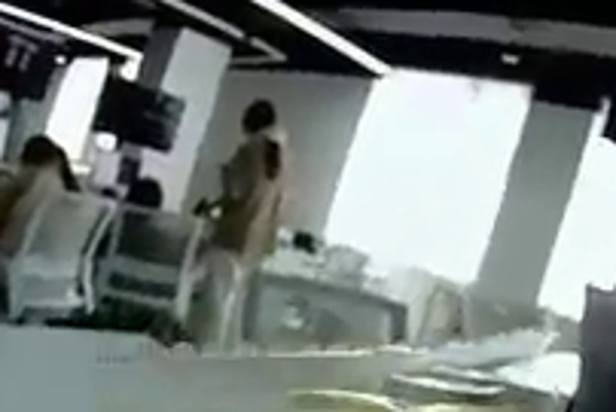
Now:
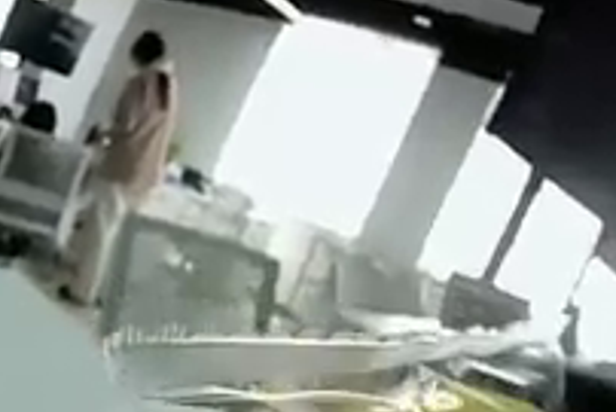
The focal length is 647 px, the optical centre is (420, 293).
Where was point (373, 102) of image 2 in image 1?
[472, 145]
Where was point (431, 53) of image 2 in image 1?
[523, 90]
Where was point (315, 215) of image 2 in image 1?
[432, 265]
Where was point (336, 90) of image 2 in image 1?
[435, 139]
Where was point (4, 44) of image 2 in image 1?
[98, 126]
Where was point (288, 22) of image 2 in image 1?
[377, 78]
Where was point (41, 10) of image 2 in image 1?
[130, 90]
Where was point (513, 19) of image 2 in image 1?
[601, 46]
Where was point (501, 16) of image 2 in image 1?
[588, 44]
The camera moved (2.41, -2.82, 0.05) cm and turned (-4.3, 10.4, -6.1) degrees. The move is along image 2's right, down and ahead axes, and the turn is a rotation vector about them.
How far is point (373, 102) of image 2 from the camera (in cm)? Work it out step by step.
Match in image 1: (472, 145)
Lens distortion: too large to triangulate
Estimated depth ≈ 470.3 cm
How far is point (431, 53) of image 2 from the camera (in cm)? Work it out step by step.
Match in image 1: (523, 90)
Lens distortion: too large to triangulate
Estimated depth ≈ 461.2 cm
